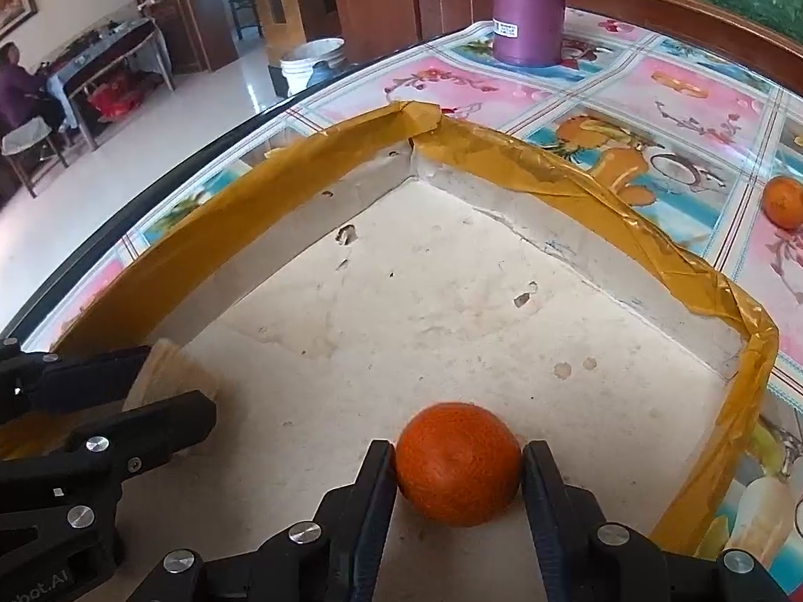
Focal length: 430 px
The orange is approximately 3.2 centimetres in width.
